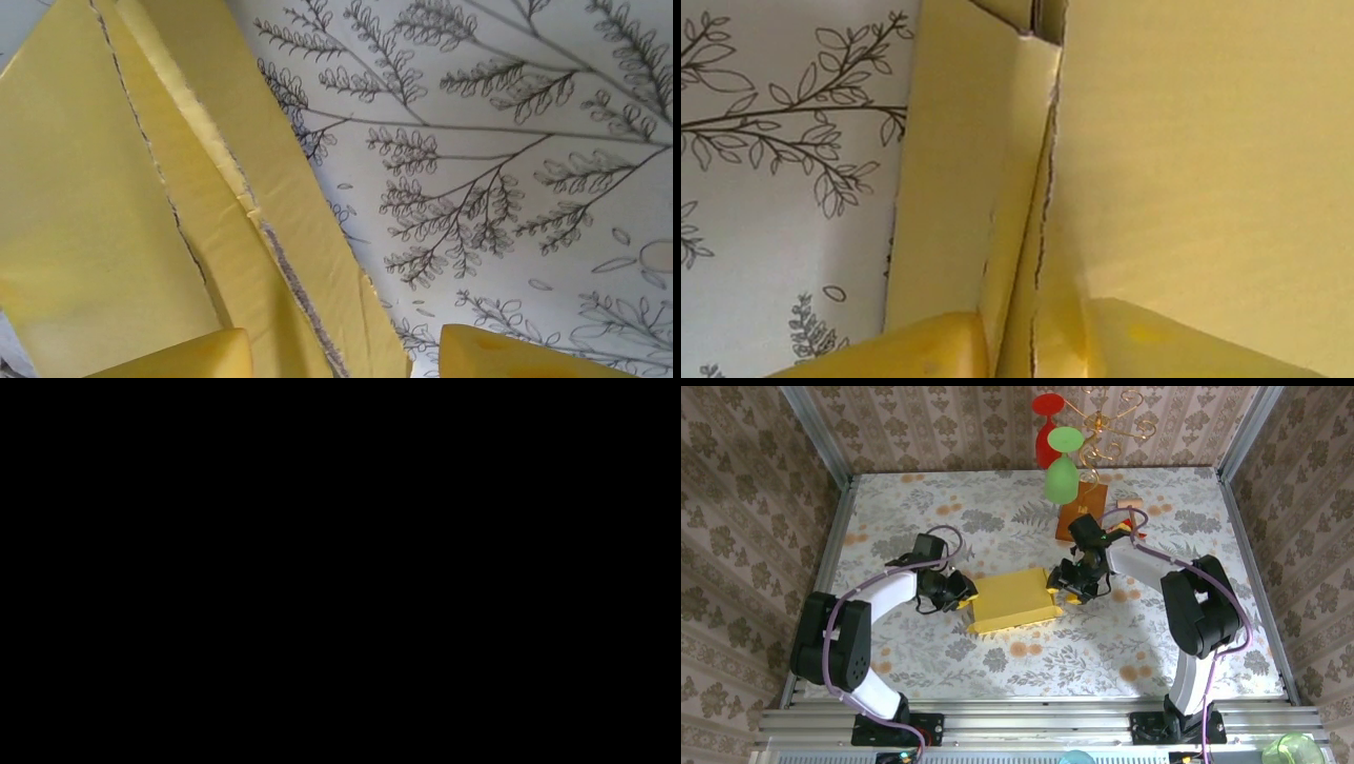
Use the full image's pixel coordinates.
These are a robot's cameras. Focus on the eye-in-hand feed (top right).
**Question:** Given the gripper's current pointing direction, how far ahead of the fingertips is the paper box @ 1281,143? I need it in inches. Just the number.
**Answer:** 1.0

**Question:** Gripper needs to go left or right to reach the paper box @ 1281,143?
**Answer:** right

